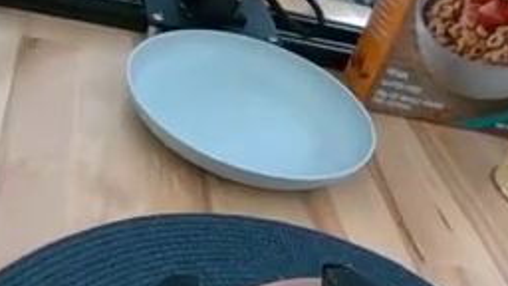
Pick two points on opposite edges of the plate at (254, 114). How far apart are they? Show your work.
Real size ≈ 19.3 cm
Edges: (127, 65), (370, 157)
Size in pixels = √((370 − 127)² + (157 − 65)²) = 260 px
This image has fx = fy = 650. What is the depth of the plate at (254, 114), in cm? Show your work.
Depth = focal length × real size / size in pixels = 650 × 19.3 / 260 = 48.2 cm
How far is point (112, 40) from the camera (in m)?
0.556
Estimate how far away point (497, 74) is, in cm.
56.8
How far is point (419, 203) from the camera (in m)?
0.488
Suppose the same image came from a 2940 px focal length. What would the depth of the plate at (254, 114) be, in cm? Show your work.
Depth = focal length × real size / size in pixels = 2940 × 19.3 / 260 = 218.2 cm
